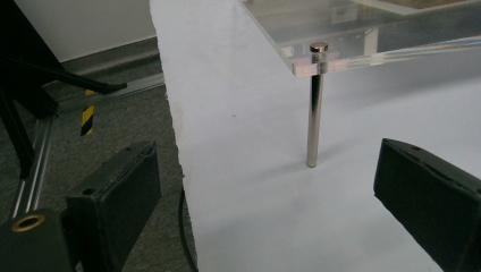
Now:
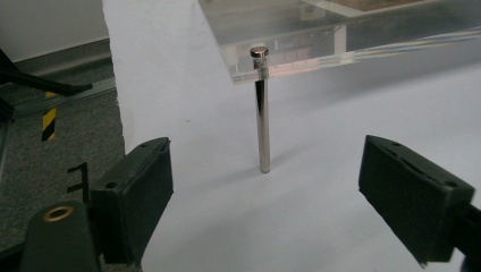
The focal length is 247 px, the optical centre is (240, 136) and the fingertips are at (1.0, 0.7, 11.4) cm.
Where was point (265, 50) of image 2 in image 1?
[325, 45]
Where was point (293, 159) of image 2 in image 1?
[339, 155]
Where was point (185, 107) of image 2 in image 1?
[231, 102]
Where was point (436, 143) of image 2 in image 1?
out of view
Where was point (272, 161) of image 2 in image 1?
[319, 156]
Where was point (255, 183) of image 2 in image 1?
[301, 176]
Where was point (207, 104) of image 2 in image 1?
[252, 100]
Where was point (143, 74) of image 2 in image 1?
[190, 71]
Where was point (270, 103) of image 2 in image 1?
[323, 99]
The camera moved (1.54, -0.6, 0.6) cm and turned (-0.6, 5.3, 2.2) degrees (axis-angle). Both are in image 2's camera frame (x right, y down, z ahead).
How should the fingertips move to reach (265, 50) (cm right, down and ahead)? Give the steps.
Match in image 1: (325, 45)
Lens distortion: small
Without the rotation = (325, 45) rotated by (0.6, -5.3, -2.2) degrees = (297, 42)
Parallax in x = 297 - 265 = 32 px
Pixels from centre = 297 - 240 = 57 px
Depth = (focal length · move right - pixels from centre · move ahead) / parallax = (247 · 1.54 - 57 · 0.6) / 32 = (380.38 - 34.2) / 32 = 346.18 / 32 = 10.8 cm
Right of the camera = (x - centre x) · depth / focal length = (265 - 240) · 10.8 / 247 = 1.1 cm
Down from the camera = (y - centre y) · depth / focal length = (50 - 136) · 10.8 / 247 = -3.8 cm
Offset = (right, down, depth) - fingertips = (1.1, -3.8, 10.8) - (1.0, 0.7, 11.4) = (0.1, -4.5, -0.6) cm
Between the fingers? no
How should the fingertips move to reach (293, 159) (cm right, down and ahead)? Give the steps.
Match in image 1: (339, 155)
Lens distortion: small
Without the rotation = (339, 155) rotated by (0.6, -5.3, -2.2) degrees = (314, 149)
Parallax in x = 314 - 293 = 21 px
Pixels from centre = 314 - 240 = 74 px
Depth = (focal length · move right - pixels from centre · move ahead) / parallax = (247 · 1.54 - 74 · 0.6) / 21 = (380.38 - 44.4) / 21 = 335.98 / 21 = 16.0 cm
Right of the camera = (x - centre x) · depth / focal length = (293 - 240) · 16.0 / 247 = 3.4 cm
Down from the camera = (y - centre y) · depth / focal length = (159 - 136) · 16.0 / 247 = 1.5 cm
Offset = (right, down, depth) - fingertips = (3.4, 1.5, 16.0) - (1.0, 0.7, 11.4) = (2.4, 0.8, 4.6) cm
Between the fingers? no
